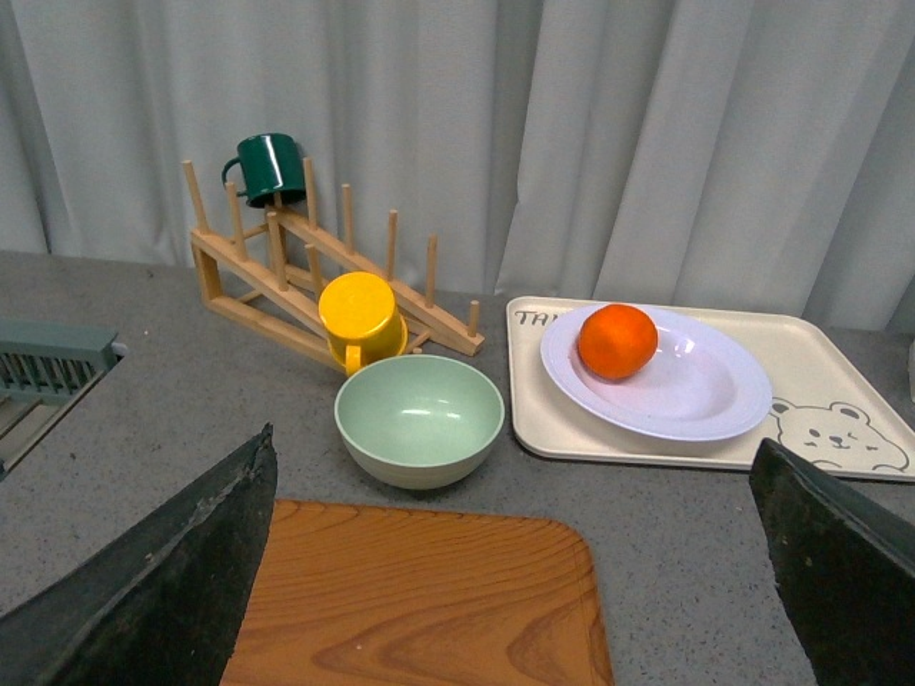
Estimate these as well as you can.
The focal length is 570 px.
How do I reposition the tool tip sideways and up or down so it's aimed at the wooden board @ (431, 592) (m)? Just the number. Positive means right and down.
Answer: -0.027, +0.258
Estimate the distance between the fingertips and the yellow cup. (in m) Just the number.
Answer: 0.408
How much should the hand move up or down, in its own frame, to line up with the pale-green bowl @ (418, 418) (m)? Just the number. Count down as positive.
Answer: +0.246
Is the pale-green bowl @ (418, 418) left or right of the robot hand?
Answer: left
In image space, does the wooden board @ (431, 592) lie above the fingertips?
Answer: no
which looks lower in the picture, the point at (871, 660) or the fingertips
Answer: the point at (871, 660)
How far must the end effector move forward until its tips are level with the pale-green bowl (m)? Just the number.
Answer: 0.342
